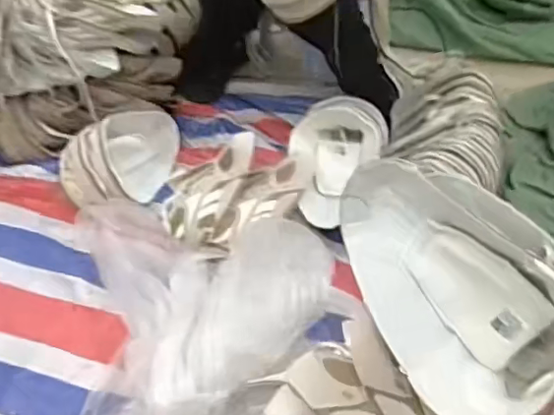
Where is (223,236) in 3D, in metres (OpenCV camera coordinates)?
(-0.092, 0.051, 0.991)

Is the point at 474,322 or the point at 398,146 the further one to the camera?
the point at 398,146

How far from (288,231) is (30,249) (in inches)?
21.51

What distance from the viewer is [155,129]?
1.164 metres

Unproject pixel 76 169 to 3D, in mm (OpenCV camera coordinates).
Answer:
(-367, -69, 1062)

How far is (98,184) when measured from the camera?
1.064 m

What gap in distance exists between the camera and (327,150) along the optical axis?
115.1 centimetres

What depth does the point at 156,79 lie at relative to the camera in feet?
4.140

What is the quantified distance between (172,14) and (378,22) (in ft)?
1.458

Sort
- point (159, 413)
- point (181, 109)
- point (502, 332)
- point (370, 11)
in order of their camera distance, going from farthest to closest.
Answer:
point (181, 109) > point (370, 11) > point (159, 413) > point (502, 332)

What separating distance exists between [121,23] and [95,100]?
171 mm

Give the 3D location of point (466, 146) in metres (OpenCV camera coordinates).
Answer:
(0.357, -0.116, 1.029)

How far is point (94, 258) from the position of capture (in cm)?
102.9

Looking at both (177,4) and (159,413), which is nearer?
(159,413)

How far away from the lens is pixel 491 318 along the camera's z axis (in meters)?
0.448

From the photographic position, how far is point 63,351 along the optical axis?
93.2 cm

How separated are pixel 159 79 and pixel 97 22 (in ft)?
0.620

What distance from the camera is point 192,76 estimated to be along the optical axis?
1.316 meters

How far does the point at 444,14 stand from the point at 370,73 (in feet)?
1.363

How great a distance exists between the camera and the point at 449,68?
1.382 metres

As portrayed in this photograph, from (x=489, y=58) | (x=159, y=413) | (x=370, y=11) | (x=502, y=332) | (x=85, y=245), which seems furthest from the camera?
(x=489, y=58)

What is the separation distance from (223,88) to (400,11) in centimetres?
58.4
